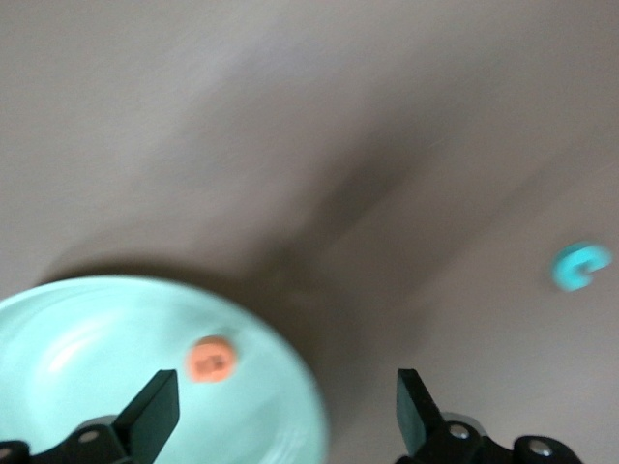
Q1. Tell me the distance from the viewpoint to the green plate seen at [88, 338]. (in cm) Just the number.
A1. 19.6

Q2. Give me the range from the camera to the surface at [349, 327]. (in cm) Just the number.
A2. 20.9

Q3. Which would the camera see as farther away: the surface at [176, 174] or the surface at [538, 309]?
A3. surface at [538, 309]

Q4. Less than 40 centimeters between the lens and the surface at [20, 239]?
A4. Yes

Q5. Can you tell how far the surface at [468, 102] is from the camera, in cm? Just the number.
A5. 17.6

